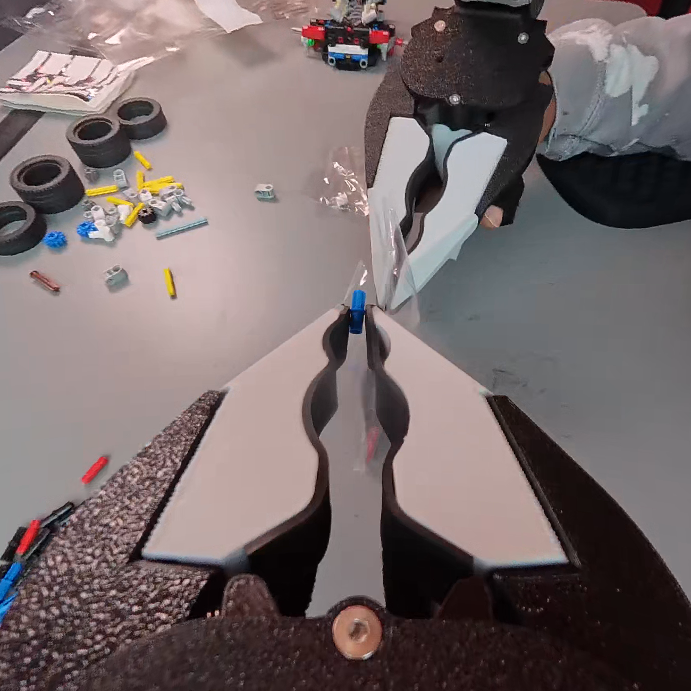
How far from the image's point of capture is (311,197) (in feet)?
1.145

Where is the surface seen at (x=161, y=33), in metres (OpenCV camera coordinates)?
(-0.190, -0.323, 0.462)

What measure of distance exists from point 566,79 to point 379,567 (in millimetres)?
320

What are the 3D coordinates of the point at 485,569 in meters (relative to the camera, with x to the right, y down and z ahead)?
(0.021, 0.033, 0.061)

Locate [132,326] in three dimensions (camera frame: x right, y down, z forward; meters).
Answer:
(-0.140, -0.012, 0.288)

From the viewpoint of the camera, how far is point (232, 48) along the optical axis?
470 millimetres

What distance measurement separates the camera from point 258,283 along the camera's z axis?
1.000 feet

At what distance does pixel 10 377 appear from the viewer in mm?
270

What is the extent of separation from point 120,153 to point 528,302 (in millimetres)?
348

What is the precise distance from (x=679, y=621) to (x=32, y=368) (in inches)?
12.73

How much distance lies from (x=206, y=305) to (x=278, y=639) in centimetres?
26.7

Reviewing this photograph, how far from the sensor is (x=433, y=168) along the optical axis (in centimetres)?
24.1

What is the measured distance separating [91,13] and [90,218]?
293mm

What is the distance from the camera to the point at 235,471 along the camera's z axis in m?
0.078

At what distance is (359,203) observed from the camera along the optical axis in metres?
0.345

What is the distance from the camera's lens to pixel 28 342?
28.3cm

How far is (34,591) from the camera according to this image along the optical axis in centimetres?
6.1
